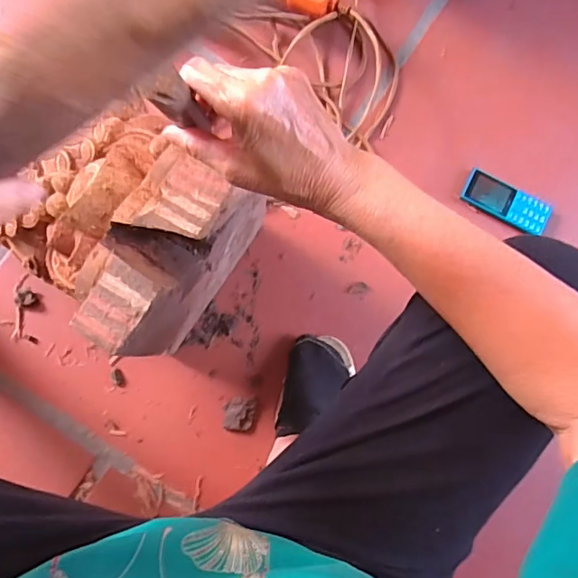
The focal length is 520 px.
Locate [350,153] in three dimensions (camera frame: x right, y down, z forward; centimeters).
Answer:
(3.9, -8.6, 33.0)

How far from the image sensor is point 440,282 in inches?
12.46

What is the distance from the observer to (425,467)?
37.0 cm

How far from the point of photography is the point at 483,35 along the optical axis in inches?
30.03

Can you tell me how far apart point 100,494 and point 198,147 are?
494 mm

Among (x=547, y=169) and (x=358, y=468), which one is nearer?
(x=358, y=468)

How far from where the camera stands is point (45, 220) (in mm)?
437

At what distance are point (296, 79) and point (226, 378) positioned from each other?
0.45 meters

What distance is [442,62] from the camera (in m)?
0.75

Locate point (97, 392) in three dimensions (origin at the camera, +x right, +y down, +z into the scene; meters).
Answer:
(-0.243, 0.131, 0.660)

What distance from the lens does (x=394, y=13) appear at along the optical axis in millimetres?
790

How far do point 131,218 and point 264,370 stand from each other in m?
0.34

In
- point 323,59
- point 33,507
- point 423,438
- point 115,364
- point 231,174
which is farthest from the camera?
point 323,59

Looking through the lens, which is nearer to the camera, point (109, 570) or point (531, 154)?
point (109, 570)

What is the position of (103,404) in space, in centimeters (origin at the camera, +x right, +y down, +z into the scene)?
(-23.5, 14.6, 66.0)

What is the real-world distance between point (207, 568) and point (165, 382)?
1.167ft

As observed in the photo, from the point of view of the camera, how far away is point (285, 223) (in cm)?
71.6

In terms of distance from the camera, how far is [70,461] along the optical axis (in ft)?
2.14

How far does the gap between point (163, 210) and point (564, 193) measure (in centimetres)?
61.0

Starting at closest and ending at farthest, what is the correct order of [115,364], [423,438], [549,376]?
1. [549,376]
2. [423,438]
3. [115,364]

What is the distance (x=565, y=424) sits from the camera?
11.69 inches

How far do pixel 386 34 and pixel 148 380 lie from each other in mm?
601
